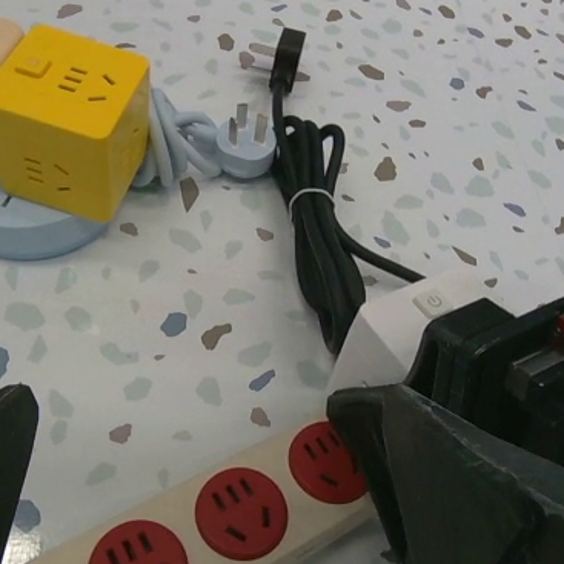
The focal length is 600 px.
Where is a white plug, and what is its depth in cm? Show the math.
Location: (246, 148)
Opposite edges: (228, 174), (264, 115)
Span in the image = √((264 − 228)² + (174 − 115)²) = 69 px
Actual span ≈ 4.0 cm
Depth = focal length × actual span / span in the image = 600 × 4.0 / 69 = 34.8 cm
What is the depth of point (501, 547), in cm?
8.3
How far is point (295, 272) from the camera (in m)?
0.342
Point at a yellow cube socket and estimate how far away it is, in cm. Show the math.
Location: (65, 103)
Opposite edges: (38, 201), (89, 38)
Span in the image = √((89 − 38)² + (201 − 38)²) = 171 px
Actual span ≈ 8.0 cm
Depth = focal length × actual span / span in the image = 600 × 8.0 / 171 = 28.1 cm
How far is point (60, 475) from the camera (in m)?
0.261
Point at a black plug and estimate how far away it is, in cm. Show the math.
Location: (289, 42)
Opposite edges: (281, 85), (293, 29)
Span in the image = √((293 − 281)² + (85 − 29)²) = 57 px
Actual span ≈ 3.7 cm
Depth = focal length × actual span / span in the image = 600 × 3.7 / 57 = 38.9 cm
